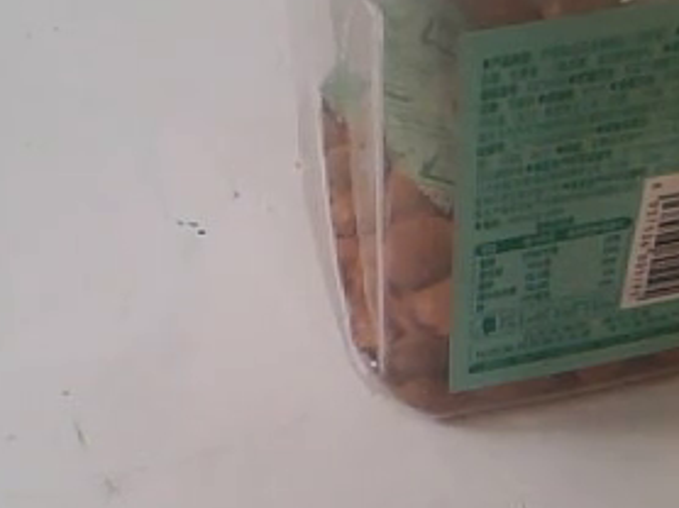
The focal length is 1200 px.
[INFO] the surface at x=636, y=370 depth estimate (centimeters): 27.3
[INFO] range to the surface at x=328, y=335 (centimeters): 29.1
[INFO] the surface at x=18, y=384 range from camera (centimeters): 28.3
[INFO] depth reading for the surface at x=504, y=321 (centimeters): 24.3
